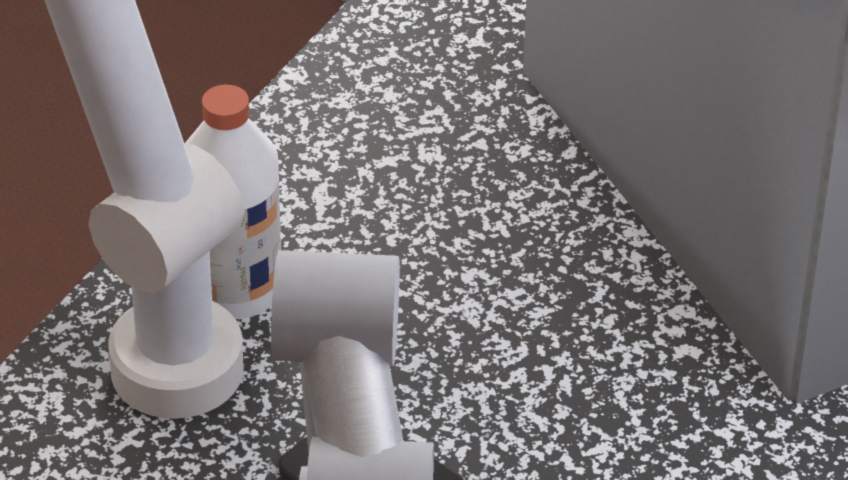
Give me the range from the camera to point x=556, y=13.

2.09m

Find the distance between point x=757, y=232 and the camera.

1.91m

Give the depth of point x=219, y=222 relative to the camera.

1.85m

How far away from the viewer does point x=89, y=242 sit?

3.28m

If you measured straight from point x=757, y=232 to point x=802, y=388 with a ruler, what would you get?

0.11m

what depth is point x=173, y=468 at

1.90m

